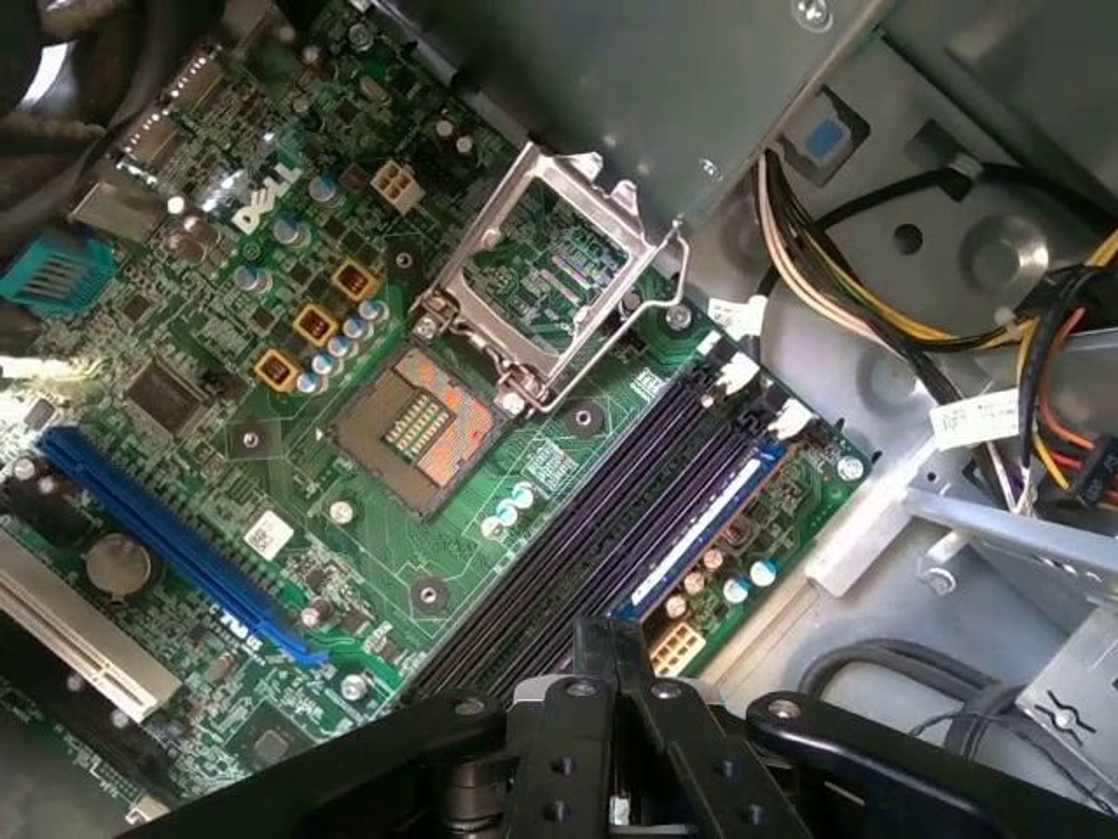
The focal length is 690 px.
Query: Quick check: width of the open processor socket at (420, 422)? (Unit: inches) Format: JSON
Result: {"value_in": 1.6}
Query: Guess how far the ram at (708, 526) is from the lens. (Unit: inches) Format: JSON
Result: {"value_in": 7.6}
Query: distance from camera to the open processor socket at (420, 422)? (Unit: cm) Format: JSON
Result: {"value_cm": 21.8}
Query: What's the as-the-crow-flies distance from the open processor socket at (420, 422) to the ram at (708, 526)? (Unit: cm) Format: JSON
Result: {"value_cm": 9.4}
